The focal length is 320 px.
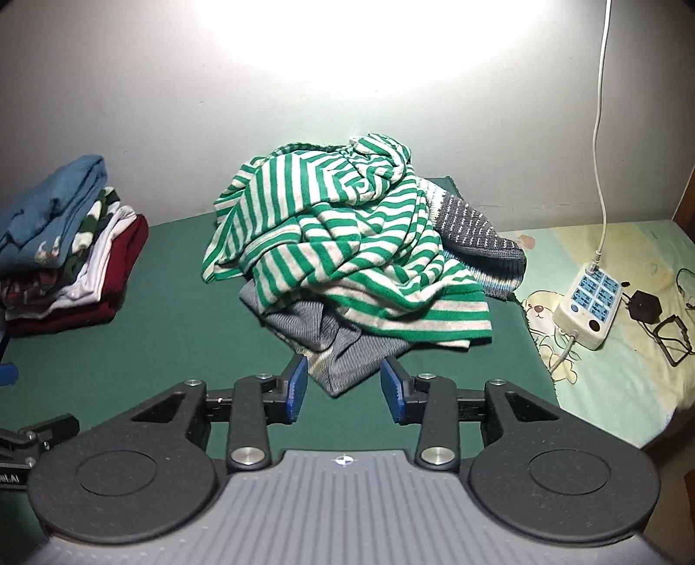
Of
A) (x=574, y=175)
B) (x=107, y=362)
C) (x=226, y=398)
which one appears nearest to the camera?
(x=226, y=398)

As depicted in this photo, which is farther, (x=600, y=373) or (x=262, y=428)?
(x=600, y=373)

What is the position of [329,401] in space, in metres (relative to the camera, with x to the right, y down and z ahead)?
(-0.014, 0.104, 0.264)

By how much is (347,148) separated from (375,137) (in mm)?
41

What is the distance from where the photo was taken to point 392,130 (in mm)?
443

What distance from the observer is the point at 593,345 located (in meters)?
0.381

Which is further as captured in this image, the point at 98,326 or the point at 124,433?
the point at 98,326

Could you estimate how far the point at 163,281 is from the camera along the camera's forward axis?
38.8 cm

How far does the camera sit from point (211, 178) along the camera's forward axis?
45.5cm

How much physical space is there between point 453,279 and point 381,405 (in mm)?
134

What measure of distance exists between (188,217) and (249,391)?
490mm

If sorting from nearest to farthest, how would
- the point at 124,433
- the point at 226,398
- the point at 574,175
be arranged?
1. the point at 124,433
2. the point at 226,398
3. the point at 574,175

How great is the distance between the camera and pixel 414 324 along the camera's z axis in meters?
0.283

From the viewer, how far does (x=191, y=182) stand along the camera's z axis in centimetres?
45.3

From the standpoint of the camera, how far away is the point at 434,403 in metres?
0.078

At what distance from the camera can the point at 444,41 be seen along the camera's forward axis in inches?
13.74

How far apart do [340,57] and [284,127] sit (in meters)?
0.130

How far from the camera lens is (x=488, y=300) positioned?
32.1 centimetres

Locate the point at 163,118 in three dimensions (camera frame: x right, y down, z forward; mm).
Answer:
(-267, -237, 374)

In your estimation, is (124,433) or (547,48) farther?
(547,48)

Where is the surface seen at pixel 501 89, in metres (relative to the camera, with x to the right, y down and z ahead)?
(0.247, -0.302, 0.402)

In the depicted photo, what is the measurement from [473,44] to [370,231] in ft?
1.128

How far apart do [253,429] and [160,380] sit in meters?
0.288
